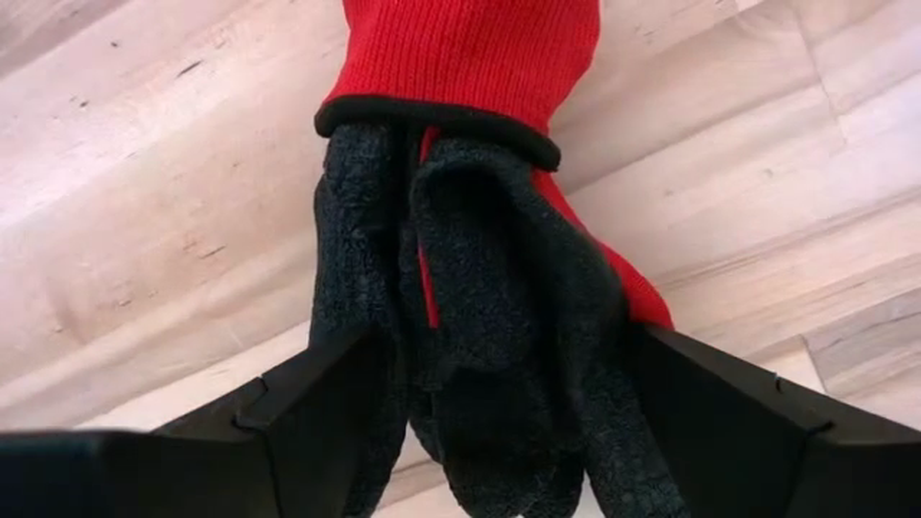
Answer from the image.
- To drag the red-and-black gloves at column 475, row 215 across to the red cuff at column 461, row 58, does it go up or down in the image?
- up
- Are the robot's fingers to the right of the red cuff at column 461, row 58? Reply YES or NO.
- YES
